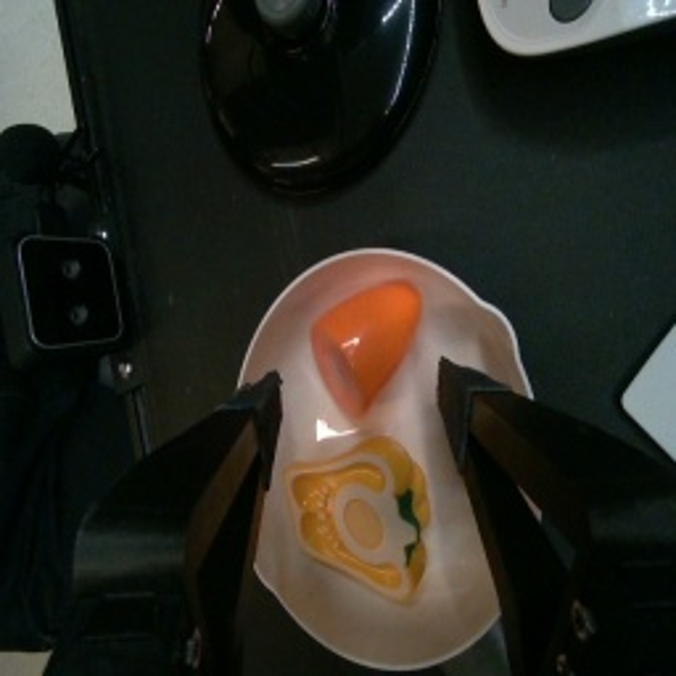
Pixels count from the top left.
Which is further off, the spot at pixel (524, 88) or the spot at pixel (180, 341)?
The spot at pixel (180, 341).
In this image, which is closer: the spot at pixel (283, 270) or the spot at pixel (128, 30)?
The spot at pixel (283, 270).
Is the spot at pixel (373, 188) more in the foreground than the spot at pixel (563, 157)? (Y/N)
N.
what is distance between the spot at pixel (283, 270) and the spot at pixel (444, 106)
0.09m.
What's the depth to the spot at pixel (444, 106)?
0.17m.
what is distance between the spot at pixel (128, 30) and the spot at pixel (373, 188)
0.16m.
